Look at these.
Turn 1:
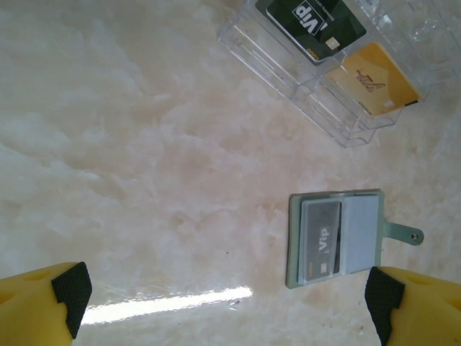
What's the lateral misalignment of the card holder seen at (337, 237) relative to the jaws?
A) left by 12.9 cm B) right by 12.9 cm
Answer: B
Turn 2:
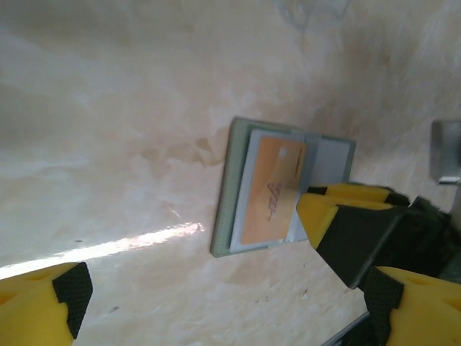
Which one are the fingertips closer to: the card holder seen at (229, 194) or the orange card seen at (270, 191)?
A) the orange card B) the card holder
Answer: B
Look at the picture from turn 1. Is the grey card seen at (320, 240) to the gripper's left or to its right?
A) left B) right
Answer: B
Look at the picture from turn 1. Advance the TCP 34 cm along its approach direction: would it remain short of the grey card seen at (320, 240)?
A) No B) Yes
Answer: A
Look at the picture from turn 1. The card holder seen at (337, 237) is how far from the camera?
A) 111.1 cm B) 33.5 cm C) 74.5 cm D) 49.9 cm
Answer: B
